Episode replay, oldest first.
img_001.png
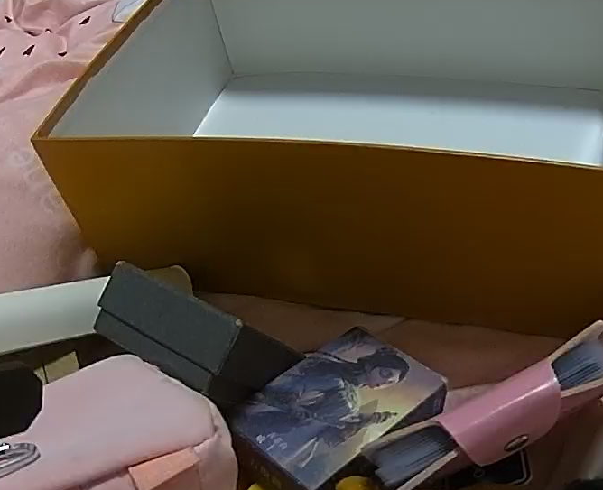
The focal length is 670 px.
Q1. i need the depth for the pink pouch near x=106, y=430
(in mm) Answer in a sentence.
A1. The depth is 222mm.

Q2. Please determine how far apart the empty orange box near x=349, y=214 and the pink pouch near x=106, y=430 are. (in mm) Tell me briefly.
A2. About 142mm apart.

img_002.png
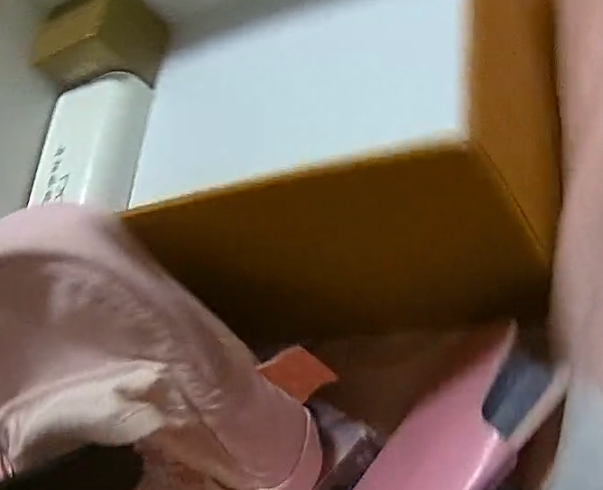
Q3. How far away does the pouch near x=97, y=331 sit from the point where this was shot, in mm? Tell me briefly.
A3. Roughly 169mm.

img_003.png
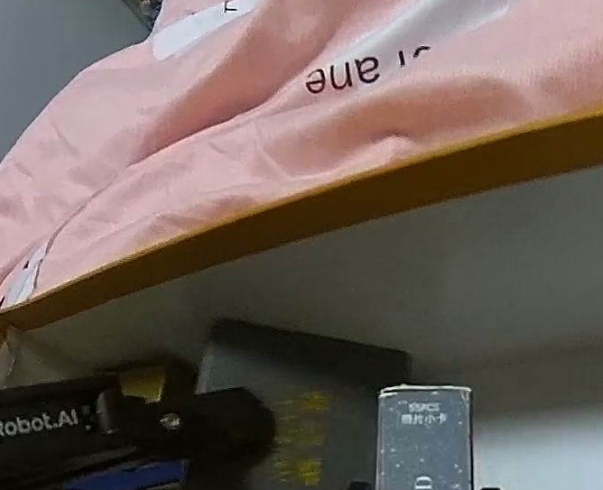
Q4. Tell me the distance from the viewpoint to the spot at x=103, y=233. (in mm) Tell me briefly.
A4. About 406mm from the camera.

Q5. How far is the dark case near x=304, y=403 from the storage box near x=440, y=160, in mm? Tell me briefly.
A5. Somewhere around 98mm.

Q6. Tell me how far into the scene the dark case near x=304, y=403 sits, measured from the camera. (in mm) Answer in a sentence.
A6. It's roughly 213mm from the lens.

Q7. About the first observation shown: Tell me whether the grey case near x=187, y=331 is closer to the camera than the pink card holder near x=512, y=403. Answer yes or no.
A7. No

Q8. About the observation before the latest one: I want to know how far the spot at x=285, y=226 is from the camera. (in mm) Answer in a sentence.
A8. It's 176mm away.

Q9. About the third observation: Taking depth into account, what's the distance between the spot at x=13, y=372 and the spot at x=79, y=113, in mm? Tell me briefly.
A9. Roughly 311mm.

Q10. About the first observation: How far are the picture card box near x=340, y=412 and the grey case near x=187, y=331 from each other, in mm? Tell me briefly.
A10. 73mm

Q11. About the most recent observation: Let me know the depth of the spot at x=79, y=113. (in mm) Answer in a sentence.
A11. I'd say 532mm.

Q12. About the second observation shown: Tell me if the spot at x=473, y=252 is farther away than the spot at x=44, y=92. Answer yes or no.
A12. No

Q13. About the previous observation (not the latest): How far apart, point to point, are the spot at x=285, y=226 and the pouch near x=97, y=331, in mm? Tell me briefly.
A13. About 56mm apart.

